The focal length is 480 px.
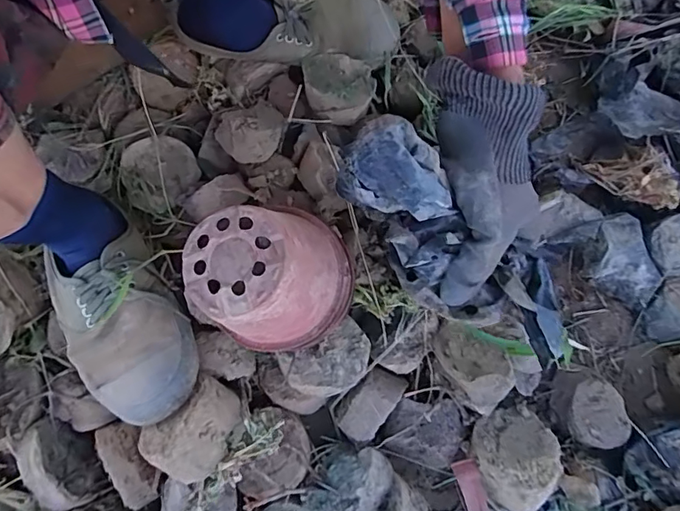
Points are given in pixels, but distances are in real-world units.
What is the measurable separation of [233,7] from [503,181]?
0.911 ft

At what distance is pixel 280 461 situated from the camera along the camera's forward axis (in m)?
0.430

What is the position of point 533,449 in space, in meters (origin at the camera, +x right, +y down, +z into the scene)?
(0.161, 0.159, 0.412)

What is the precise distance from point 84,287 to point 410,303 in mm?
263

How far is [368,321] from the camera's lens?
0.458 m

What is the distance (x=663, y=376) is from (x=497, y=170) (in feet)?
1.033

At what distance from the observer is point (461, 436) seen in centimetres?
43.7

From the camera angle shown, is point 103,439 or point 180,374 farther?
point 103,439

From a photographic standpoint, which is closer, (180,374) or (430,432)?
(180,374)

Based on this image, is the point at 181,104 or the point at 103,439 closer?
the point at 103,439

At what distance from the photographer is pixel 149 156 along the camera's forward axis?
472 millimetres

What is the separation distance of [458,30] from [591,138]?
0.258 m

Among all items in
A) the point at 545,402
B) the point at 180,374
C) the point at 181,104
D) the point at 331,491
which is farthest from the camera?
the point at 181,104

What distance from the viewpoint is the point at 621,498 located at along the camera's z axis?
1.341ft

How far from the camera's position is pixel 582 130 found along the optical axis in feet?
1.547

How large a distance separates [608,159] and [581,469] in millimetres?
281

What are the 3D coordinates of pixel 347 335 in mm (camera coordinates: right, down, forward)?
(7, 67, 418)

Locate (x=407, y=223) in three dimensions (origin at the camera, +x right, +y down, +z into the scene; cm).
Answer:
(4.3, -2.1, 30.2)

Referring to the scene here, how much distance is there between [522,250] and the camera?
0.313 meters

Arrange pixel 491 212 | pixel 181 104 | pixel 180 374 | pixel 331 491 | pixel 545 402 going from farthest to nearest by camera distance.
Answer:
pixel 181 104, pixel 545 402, pixel 331 491, pixel 180 374, pixel 491 212

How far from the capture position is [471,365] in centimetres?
38.5

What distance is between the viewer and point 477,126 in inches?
11.34

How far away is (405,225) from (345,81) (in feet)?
0.671
